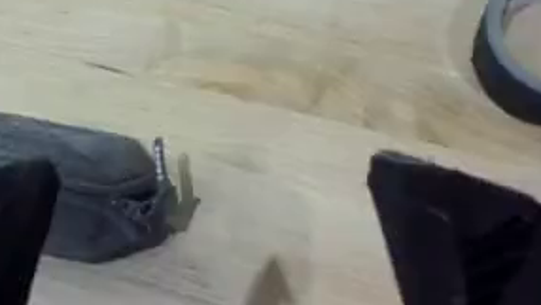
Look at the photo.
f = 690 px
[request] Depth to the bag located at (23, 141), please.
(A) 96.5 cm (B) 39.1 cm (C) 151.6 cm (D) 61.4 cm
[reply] B
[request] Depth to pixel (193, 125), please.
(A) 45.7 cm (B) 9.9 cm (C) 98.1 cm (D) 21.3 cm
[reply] A
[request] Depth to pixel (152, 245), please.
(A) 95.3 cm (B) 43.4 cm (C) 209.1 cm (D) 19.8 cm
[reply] B
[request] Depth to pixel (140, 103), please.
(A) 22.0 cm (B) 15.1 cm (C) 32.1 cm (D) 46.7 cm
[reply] D
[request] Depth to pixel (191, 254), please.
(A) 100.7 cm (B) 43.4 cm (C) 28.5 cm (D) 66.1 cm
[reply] B
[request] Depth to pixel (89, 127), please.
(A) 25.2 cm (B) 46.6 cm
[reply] B
